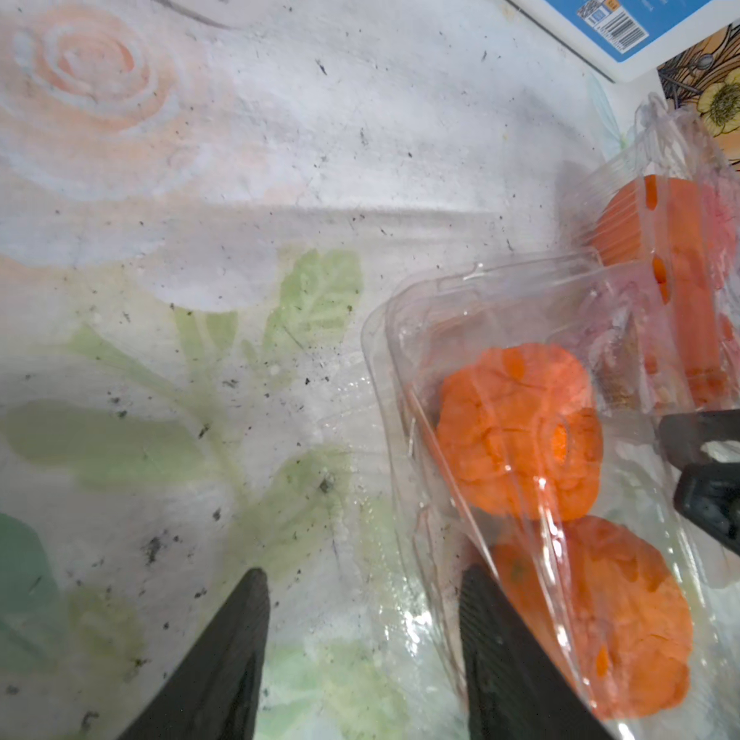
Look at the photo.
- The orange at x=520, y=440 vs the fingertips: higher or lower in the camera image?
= higher
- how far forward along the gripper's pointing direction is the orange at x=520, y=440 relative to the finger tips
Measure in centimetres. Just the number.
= 4.4
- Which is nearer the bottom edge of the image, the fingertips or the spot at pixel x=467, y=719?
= the spot at pixel x=467, y=719
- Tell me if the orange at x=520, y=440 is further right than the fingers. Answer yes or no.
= yes
